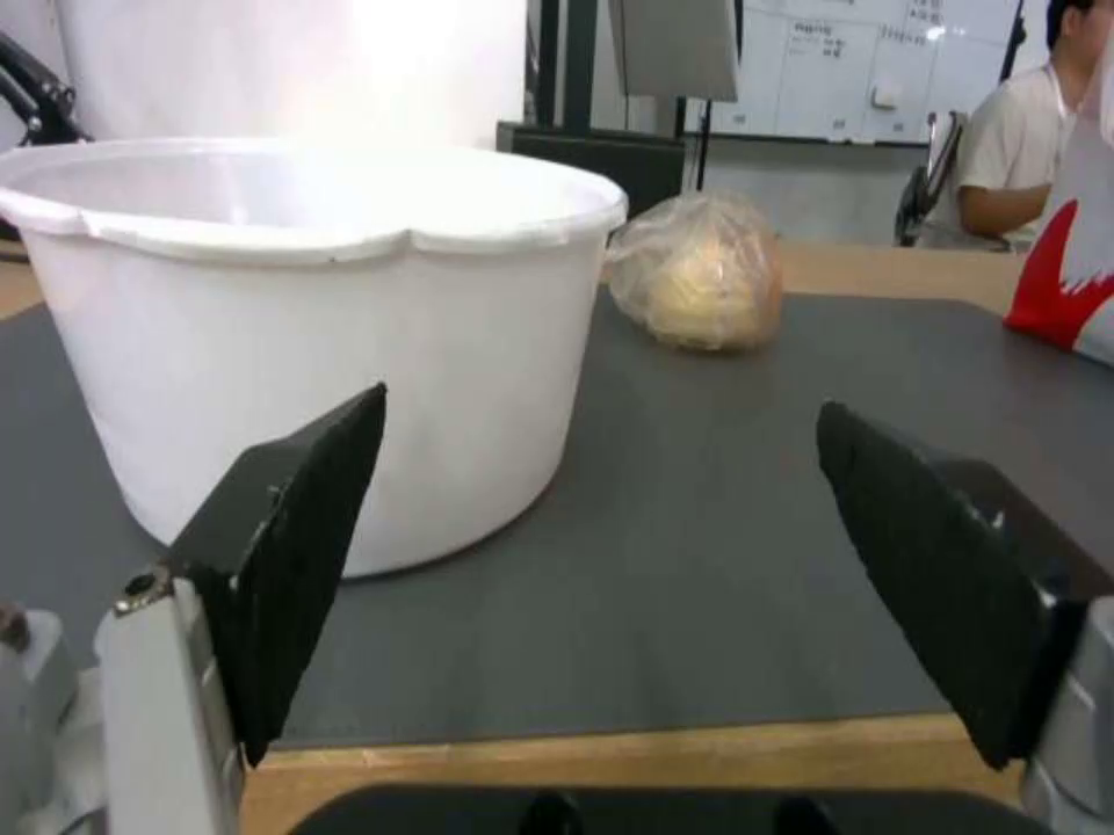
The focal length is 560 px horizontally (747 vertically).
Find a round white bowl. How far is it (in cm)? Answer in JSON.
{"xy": [315, 327], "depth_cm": 15.1}
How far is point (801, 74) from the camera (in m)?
2.645
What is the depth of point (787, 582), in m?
0.208
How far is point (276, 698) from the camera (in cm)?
8.5
